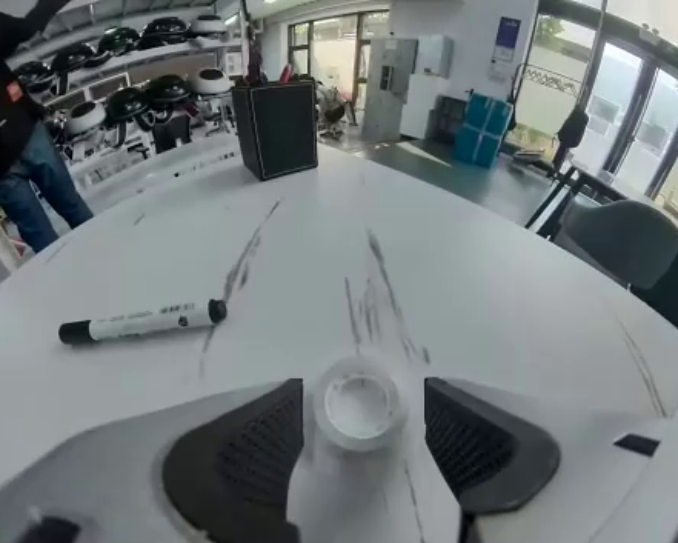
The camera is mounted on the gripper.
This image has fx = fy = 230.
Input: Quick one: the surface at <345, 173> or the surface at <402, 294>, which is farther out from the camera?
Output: The surface at <345, 173>
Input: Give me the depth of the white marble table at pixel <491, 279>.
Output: 17.2 cm
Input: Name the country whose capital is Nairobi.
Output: Kenya
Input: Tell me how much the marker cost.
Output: The photo can't show what the marker cost.
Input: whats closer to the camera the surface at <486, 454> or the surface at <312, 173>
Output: The surface at <486, 454>
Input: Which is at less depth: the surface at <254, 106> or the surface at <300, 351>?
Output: The surface at <300, 351>
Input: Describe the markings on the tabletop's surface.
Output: Dark grey marble-like streaks on white
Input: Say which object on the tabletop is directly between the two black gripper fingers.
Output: A roll of clear tape
